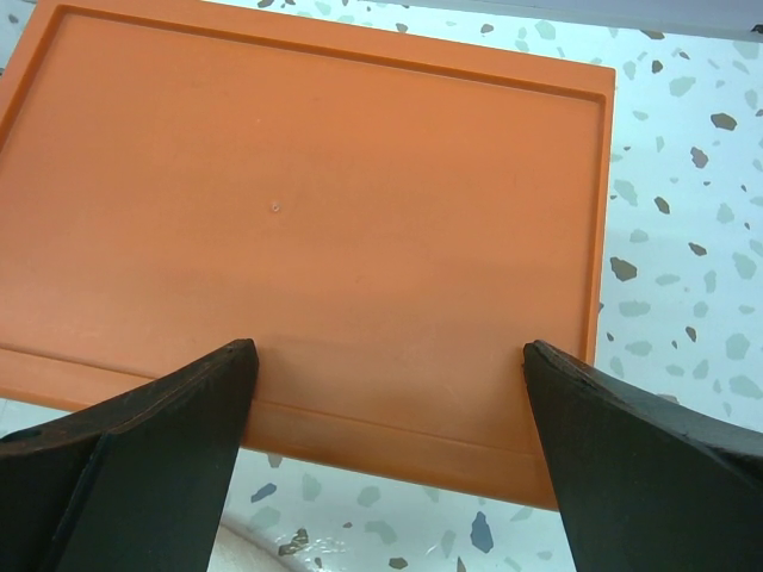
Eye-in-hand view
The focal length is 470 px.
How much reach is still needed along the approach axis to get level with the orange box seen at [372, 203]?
5.0 centimetres
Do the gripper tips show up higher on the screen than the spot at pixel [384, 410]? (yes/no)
Yes
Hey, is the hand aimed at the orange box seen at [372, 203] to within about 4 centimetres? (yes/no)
Yes
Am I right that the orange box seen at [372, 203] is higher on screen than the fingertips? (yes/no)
Yes
